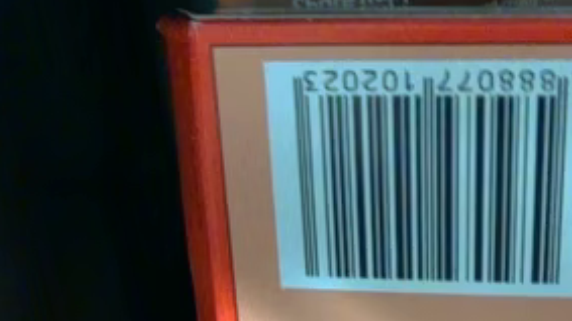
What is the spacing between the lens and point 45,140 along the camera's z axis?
0.352 ft

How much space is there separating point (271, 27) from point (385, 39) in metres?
0.014

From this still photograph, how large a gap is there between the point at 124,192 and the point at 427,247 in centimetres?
6.5

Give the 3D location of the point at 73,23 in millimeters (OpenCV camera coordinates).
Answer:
(-34, -23, 118)

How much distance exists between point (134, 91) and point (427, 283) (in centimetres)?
7.4

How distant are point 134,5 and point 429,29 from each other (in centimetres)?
7.7

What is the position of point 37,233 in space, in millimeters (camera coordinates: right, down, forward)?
(-35, 11, 103)

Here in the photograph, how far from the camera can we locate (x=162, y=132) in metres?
0.140

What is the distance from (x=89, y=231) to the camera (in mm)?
115

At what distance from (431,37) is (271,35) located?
0.061ft

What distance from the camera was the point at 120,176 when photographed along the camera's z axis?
0.125 meters

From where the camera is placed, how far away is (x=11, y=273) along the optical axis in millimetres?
97

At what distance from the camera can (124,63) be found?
0.131 meters

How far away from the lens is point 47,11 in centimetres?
11.2

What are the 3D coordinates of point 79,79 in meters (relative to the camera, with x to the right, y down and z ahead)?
(-0.033, -0.013, 0.118)

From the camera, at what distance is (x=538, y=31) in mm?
72

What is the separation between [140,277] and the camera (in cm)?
12.7
